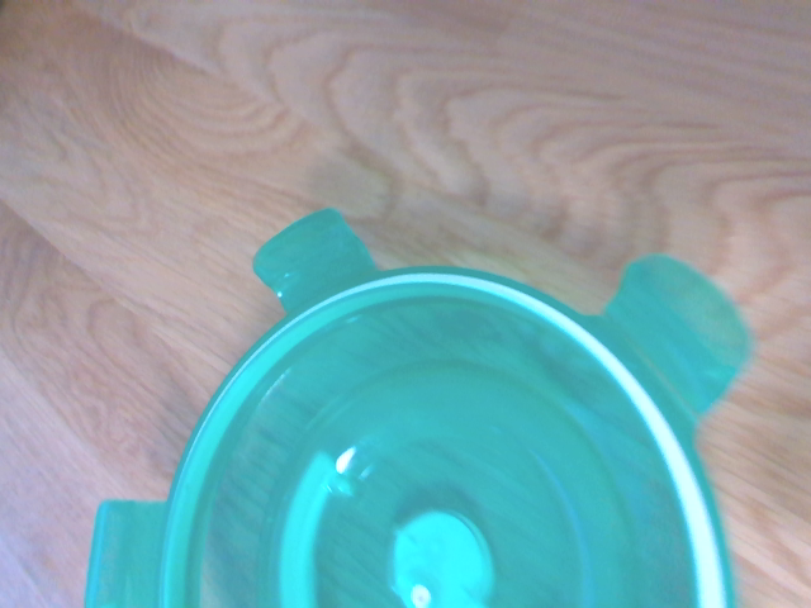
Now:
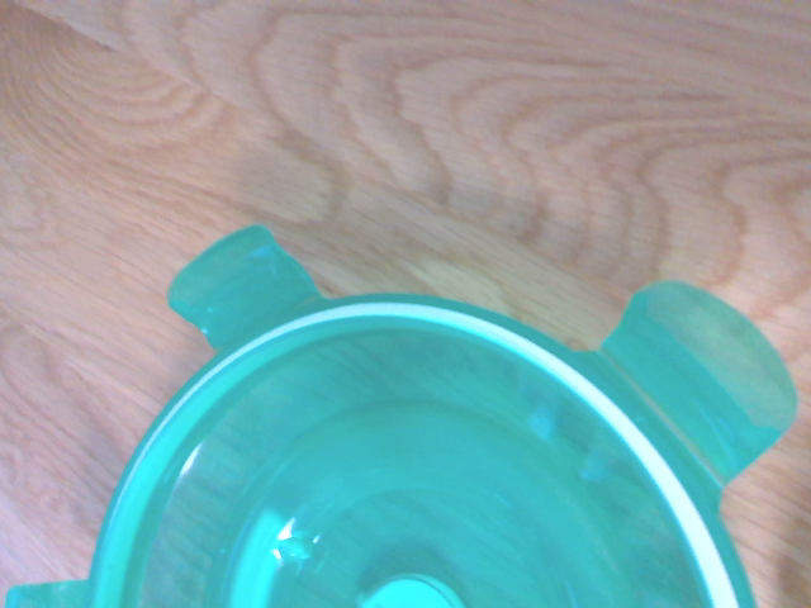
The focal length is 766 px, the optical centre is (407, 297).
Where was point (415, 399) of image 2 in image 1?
[449, 362]
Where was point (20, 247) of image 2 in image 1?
[117, 234]
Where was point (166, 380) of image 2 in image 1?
[237, 347]
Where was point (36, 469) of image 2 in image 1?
[118, 420]
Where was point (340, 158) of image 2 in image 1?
[396, 167]
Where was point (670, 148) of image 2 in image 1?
[671, 166]
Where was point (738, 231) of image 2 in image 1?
[722, 232]
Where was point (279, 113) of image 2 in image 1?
[347, 129]
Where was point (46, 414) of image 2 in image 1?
[130, 374]
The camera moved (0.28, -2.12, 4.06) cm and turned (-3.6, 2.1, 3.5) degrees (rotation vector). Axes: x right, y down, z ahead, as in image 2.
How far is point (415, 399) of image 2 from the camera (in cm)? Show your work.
Match in image 1: (449, 362)
Lens distortion: small
Without the rotation = (449, 362) rotated by (3.6, -2.1, -3.5) degrees = (423, 312)
Parallax in y = 312 − 399 = -87 px
Pixels from centre = 312 − 297 = 15 px
Depth = (focal length × move down − pixels from centre × move ahead) / parallax = (766 × (-2.12) − 15 × 4.06) / (-87) = (-1623.92 − 60.9) / (-87) = -1684.82 / (-87) = 19.4 cm
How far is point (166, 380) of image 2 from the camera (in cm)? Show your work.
Match in image 1: (237, 347)
Lens distortion: small
Without the rotation = (237, 347) rotated by (3.6, -2.1, -3.5) degrees = (210, 310)
Parallax in y = 310 − 380 = -70 px
Pixels from centre = 310 − 297 = 13 px
Depth = (focal length × move down − pixels from centre × move ahead) / parallax = (766 × (-2.12) − 13 × 4.06) / (-70) = (-1623.92 − 52.78) / (-70) = -1676.7 / (-70) = 24.0 cm
